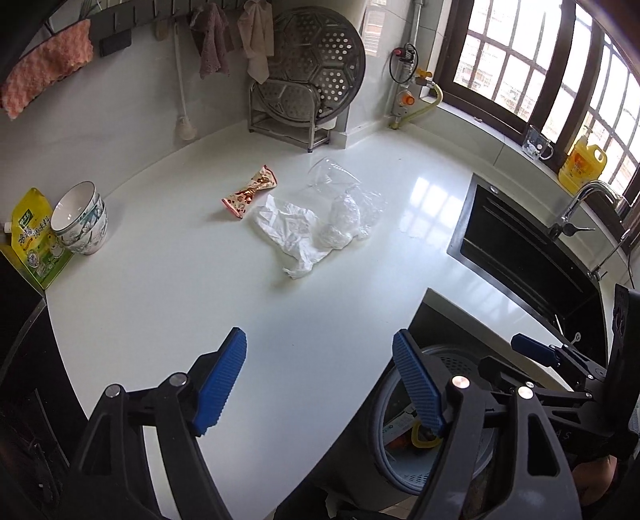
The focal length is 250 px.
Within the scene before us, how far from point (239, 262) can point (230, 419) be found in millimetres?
214

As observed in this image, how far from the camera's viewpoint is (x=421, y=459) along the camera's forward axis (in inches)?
14.76

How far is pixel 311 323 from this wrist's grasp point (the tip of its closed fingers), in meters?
0.17

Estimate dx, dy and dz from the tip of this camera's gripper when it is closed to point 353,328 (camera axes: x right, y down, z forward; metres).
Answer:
(0.043, 0.041, 0.171)

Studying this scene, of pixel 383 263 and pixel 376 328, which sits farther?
pixel 383 263

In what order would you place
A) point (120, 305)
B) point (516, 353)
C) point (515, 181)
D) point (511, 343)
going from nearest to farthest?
point (511, 343), point (120, 305), point (516, 353), point (515, 181)

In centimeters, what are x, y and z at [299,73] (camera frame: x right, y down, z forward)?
(-4.7, -44.1, 42.3)

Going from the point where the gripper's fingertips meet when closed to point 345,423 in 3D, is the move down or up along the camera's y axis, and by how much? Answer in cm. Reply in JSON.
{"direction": "down", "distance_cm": 13.7}

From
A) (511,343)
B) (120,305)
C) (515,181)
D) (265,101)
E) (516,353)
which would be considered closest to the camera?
(511,343)

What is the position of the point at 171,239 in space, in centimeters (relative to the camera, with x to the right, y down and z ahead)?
(-24.8, -4.7, 35.3)

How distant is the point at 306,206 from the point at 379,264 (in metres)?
0.17

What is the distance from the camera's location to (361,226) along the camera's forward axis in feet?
1.25

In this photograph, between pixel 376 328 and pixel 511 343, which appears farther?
pixel 376 328

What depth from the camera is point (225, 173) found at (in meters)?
0.47

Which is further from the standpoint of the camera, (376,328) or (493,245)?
(493,245)

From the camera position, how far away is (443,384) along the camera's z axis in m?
0.07

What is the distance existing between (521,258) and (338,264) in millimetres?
687

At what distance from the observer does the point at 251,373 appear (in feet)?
0.84

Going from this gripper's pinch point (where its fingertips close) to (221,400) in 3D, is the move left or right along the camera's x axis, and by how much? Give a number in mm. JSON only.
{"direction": "left", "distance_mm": 39}

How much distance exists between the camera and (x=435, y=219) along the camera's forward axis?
17.65 inches

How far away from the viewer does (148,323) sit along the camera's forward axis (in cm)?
26.8

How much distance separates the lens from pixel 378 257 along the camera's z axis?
37.4 centimetres

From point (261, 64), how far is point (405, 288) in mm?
554

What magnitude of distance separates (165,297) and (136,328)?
6.4 centimetres

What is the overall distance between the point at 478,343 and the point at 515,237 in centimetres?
47.7

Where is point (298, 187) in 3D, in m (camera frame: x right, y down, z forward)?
(-0.042, -0.157, 0.457)

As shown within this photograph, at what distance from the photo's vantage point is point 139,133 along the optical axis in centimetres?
34.9
